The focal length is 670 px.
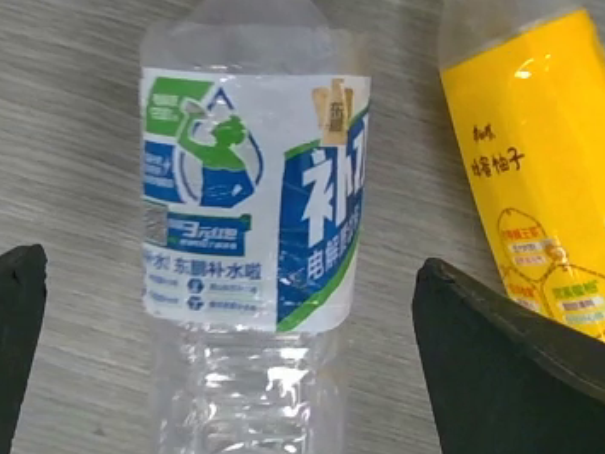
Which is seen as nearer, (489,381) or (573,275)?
(489,381)

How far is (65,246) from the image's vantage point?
24.0 cm

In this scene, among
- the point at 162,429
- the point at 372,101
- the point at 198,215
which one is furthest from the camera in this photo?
the point at 372,101

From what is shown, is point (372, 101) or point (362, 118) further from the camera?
point (372, 101)

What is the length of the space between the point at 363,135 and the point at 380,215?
0.207 ft

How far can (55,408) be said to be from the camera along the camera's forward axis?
253 millimetres

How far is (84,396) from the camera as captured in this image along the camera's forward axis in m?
0.253

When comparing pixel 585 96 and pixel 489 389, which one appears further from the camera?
pixel 585 96

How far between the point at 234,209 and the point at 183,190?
0.048 feet

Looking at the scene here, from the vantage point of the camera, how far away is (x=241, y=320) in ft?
0.603

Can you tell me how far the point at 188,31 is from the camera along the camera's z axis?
0.173 meters

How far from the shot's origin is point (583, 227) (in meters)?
0.199

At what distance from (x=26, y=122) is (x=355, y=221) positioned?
0.124 metres

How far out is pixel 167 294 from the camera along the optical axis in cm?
18.5

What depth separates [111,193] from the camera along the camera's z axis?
23.8 centimetres

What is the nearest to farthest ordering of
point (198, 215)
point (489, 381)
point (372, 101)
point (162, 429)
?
point (489, 381) → point (198, 215) → point (162, 429) → point (372, 101)

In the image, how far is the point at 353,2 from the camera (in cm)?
23.3

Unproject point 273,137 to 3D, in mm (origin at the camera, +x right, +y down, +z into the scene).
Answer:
(-8, -23, 173)

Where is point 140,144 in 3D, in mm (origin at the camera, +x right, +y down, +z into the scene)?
(-59, -30, 236)

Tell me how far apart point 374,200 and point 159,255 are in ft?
0.309

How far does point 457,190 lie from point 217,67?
118 millimetres

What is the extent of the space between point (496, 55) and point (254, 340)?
10.8 centimetres

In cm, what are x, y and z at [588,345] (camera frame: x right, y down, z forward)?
(4.0, 1.6, 9.8)
